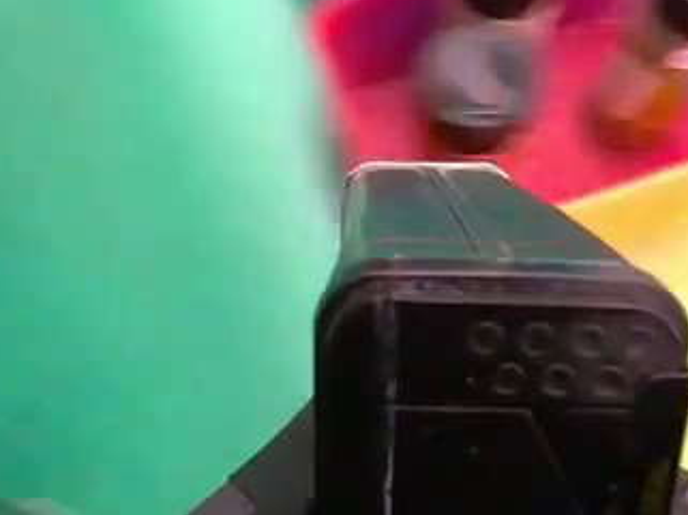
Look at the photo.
- left-right and up-down from the gripper's centerline to the black box @ (500,344): Right: 0.1 cm; up: 3.1 cm
